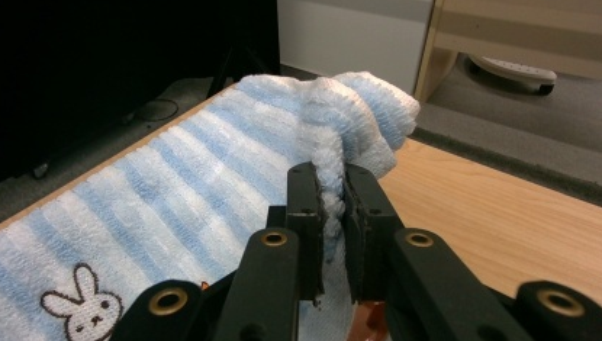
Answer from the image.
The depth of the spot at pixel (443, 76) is 1.562 meters.
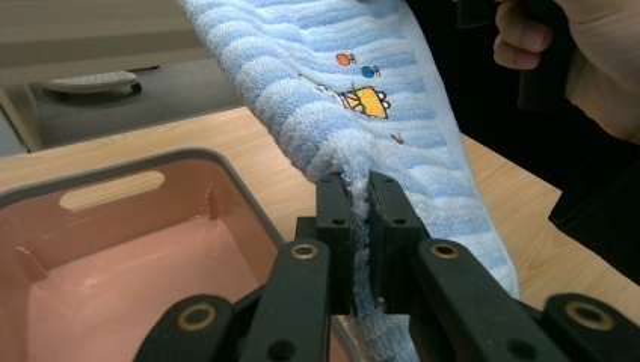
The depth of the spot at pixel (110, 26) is 1.147 meters.
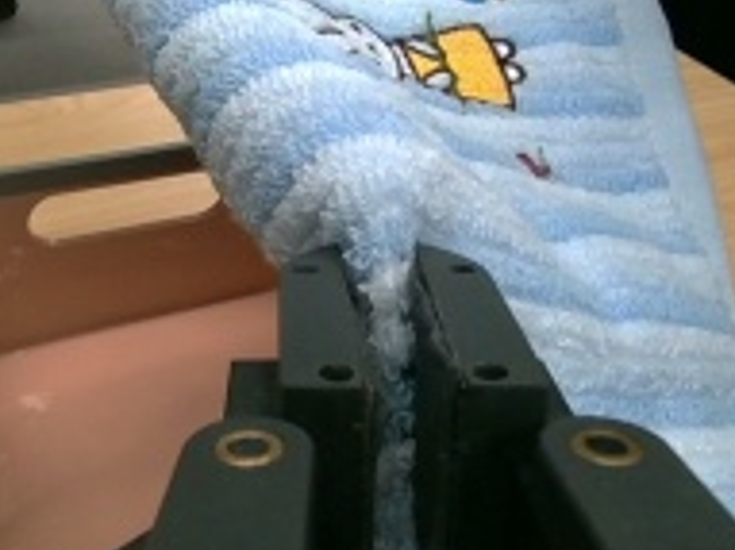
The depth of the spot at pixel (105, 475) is 0.311 meters.
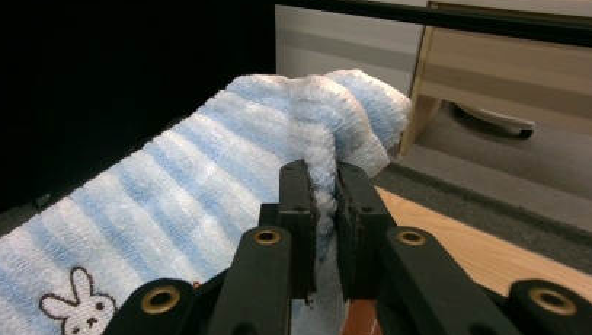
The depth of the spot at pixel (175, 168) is 0.133 meters.
